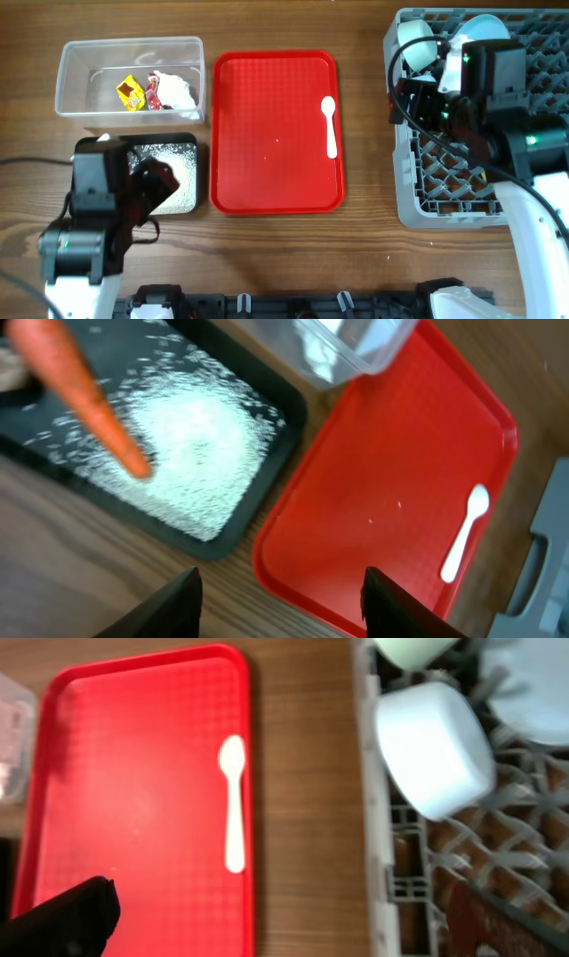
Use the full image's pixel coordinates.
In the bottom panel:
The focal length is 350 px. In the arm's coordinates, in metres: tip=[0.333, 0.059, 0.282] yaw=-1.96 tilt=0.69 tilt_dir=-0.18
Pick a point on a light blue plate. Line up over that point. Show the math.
Light blue plate: at (563, 661)
Spot straight below the gripper: (328, 865)
Gap right in the picture ≈ 0.203 m
Gap up in the picture ≈ 0.166 m
Picture right, in the arm's axes = (cos(yaw), sin(yaw)) = (cos(-1.96), sin(-1.96)) = (-0.379, -0.925)
Picture up, in the arm's axes = (-sin(yaw), cos(yaw)) = (0.925, -0.379)
Move = gap right · picture right + gap up · picture up = 0.203 · (-0.379, -0.925) + 0.166 · (0.925, -0.379) = (0.077, -0.251) m
Goal = tip + move = (0.333, 0.059) + (0.077, -0.251) = (0.410, -0.192) m
Length of the move = √(0.077² + (-0.251)²) = 0.263 m
Lined up to begin with (within 0.02 m)? 0.263 ≥ 0.02, so no
